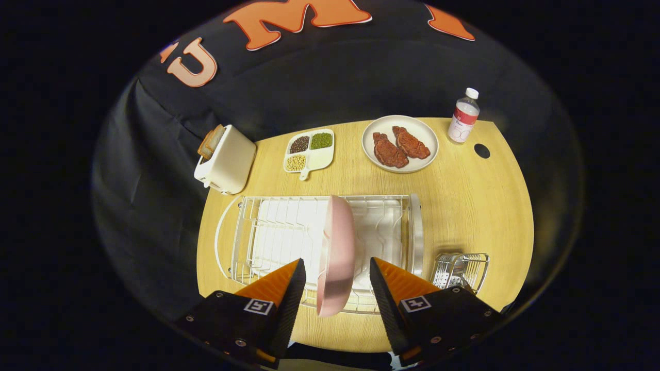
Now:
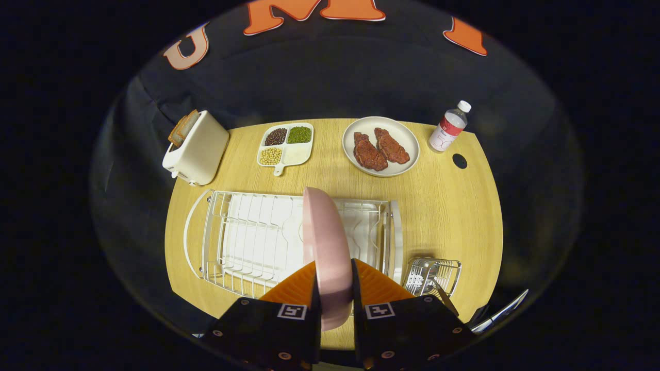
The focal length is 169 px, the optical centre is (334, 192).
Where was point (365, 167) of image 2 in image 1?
[387, 165]
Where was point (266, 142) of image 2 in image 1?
[291, 150]
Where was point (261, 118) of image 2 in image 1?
[284, 128]
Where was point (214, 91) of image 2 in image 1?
[234, 106]
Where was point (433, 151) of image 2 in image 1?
[454, 143]
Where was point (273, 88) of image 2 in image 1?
[290, 99]
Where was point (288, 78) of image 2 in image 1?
[301, 88]
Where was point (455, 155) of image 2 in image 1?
[476, 146]
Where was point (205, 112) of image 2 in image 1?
[230, 126]
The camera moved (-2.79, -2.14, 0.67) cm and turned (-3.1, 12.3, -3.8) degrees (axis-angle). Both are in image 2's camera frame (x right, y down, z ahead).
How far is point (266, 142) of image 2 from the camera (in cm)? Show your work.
Match in image 1: (291, 150)
Lens distortion: too large to triangulate
Depth ≈ 43.1 cm
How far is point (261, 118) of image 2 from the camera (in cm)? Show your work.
Match in image 1: (284, 128)
Lens distortion: too large to triangulate
Depth ≈ 54.6 cm
